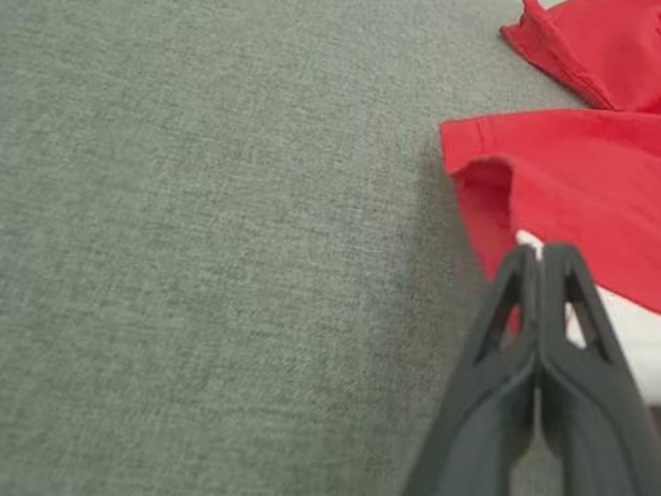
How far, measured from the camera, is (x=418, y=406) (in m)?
0.16

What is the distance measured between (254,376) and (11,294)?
54mm

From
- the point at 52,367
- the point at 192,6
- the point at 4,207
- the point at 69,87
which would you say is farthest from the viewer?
the point at 192,6

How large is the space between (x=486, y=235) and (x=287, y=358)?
67 mm

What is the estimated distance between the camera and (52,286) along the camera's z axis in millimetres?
166

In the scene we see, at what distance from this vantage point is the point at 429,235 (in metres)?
0.20

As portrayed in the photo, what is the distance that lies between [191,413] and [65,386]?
0.081 feet

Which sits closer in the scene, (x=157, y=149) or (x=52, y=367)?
(x=52, y=367)

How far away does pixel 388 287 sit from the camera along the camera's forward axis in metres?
0.18

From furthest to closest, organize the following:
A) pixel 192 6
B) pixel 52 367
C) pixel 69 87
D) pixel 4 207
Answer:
pixel 192 6
pixel 69 87
pixel 4 207
pixel 52 367

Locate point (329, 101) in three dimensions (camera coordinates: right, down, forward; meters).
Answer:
(0.000, -0.051, 0.236)

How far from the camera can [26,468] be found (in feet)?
0.46

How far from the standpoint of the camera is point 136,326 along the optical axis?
0.16 m

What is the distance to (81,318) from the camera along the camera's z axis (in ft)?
0.53

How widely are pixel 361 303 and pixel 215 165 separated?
0.198ft

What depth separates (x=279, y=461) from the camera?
0.15 m

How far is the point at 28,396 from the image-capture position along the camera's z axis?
149mm

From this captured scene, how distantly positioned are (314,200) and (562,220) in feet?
0.24

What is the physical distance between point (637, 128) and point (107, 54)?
0.613ft

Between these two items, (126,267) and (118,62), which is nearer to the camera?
(126,267)

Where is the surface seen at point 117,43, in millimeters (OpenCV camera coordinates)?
(-66, -66, 234)

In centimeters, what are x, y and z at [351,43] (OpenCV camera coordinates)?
(0.9, -8.3, 27.2)
